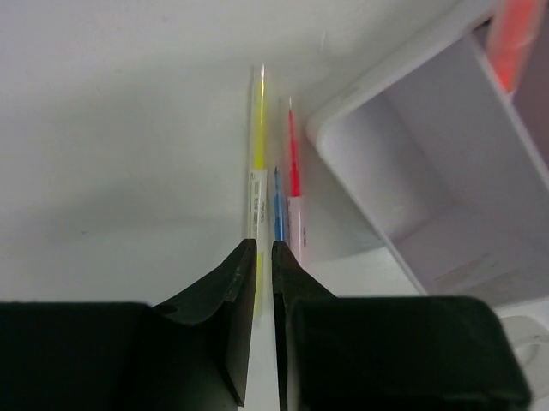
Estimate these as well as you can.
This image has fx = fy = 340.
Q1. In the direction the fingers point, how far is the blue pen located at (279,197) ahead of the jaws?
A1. The blue pen located at (279,197) is 4.3 cm ahead.

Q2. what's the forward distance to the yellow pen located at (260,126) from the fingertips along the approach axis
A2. Approx. 6.6 cm.

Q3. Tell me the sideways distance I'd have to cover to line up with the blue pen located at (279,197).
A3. 0.7 cm right, approximately.

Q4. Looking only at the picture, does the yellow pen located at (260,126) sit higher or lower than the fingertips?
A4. The yellow pen located at (260,126) is higher in the picture.

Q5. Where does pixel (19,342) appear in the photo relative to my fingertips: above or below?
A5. In the photo, pixel (19,342) is below the fingertips.

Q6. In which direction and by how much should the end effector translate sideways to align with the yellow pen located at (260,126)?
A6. It's 0.3 cm left.

